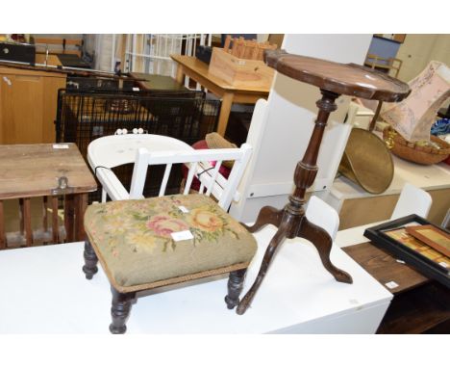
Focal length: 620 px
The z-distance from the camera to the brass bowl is 8.0 feet.
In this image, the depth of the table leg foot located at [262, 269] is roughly 5.2 feet.
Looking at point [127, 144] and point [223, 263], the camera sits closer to point [223, 263].
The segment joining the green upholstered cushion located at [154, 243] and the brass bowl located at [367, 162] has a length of 4.3 feet.
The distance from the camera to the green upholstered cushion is 4.5 feet.
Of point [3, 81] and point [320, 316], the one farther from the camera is point [3, 81].
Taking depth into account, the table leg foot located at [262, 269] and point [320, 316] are 0.7 feet apart.
